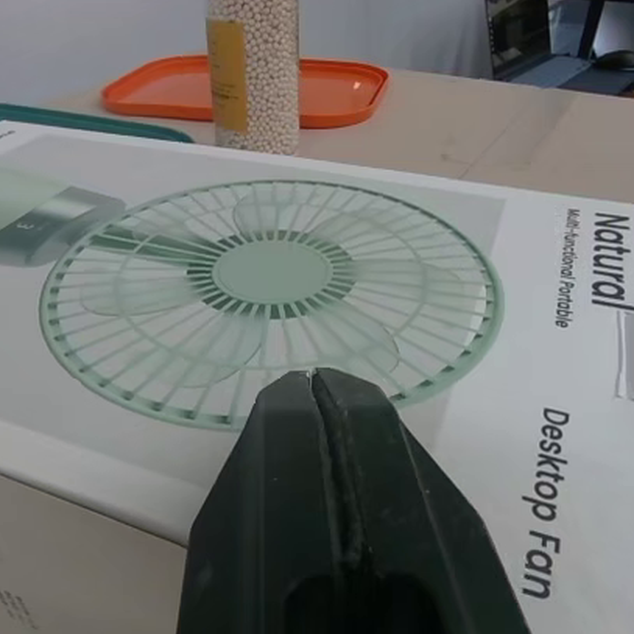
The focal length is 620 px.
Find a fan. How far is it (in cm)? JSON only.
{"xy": [209, 292], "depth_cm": 14.7}
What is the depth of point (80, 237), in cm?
16.7
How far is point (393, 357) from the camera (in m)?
0.13
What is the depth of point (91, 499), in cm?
10.1
